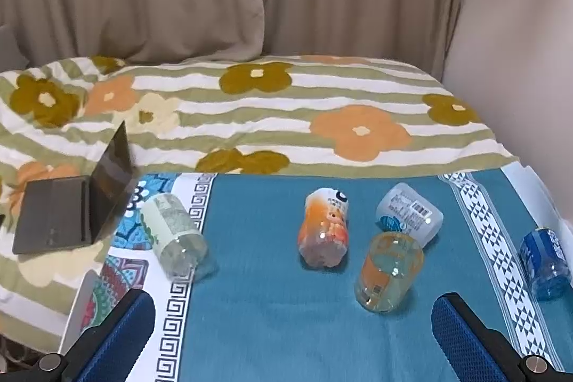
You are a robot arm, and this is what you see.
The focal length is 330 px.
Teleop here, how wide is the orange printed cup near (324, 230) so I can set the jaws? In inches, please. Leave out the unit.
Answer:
2.2
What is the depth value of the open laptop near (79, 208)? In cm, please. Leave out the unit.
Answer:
70.5
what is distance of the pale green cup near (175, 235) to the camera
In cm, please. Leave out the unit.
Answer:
34.9
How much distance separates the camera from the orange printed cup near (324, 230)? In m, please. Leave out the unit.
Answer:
0.368
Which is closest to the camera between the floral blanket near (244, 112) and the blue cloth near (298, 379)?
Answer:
blue cloth
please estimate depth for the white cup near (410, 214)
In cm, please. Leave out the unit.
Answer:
39.7
